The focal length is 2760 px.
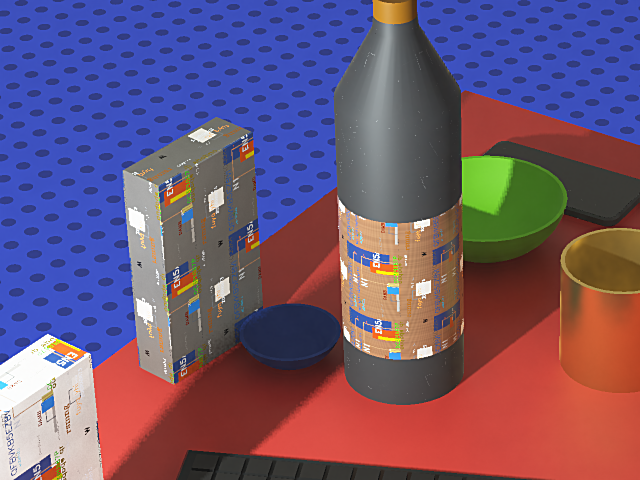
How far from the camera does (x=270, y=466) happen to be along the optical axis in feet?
6.267

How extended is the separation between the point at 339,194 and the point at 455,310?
0.404ft

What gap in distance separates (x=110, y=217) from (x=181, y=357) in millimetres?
1851

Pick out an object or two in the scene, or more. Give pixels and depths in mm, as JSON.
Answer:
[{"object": "bowl", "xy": [290, 335], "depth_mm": 2066}]

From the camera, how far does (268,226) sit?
382.1 centimetres

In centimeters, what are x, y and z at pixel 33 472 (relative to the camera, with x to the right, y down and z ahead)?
(-17.9, 14.6, 173.1)

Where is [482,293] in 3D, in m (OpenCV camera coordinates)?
(0.124, 0.041, 2.112)

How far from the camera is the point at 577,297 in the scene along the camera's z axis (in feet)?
6.466

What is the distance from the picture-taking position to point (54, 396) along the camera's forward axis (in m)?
1.723

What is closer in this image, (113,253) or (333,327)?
(333,327)

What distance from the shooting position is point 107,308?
3.664 meters

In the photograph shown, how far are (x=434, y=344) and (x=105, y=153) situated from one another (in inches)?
81.91

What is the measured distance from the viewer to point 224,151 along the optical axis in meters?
1.976

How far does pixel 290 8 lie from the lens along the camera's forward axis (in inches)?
171.83

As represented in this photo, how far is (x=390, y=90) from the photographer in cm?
186.8

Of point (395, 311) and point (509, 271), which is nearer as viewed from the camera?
point (395, 311)

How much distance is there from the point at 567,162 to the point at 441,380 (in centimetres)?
33.0

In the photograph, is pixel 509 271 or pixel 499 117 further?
pixel 499 117
